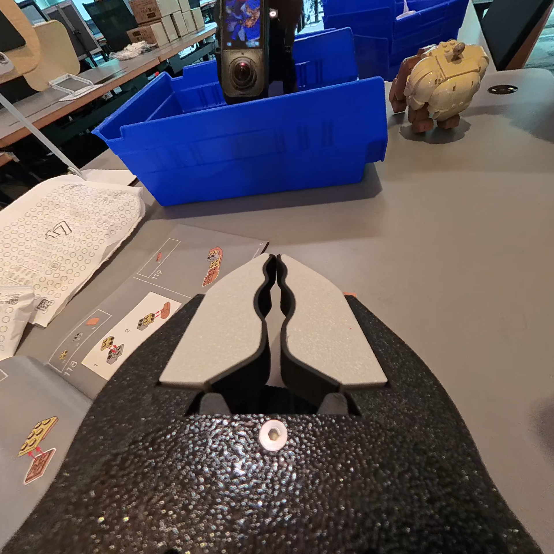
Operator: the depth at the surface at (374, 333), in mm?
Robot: 78mm
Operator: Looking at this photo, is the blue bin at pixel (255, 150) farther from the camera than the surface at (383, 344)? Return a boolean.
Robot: true
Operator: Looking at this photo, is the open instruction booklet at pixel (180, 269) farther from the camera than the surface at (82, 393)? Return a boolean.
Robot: true
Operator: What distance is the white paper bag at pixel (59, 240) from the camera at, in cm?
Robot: 27.1cm
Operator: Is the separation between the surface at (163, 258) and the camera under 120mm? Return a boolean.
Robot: false
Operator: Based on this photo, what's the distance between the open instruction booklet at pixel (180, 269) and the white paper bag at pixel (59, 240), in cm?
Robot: 15.9cm
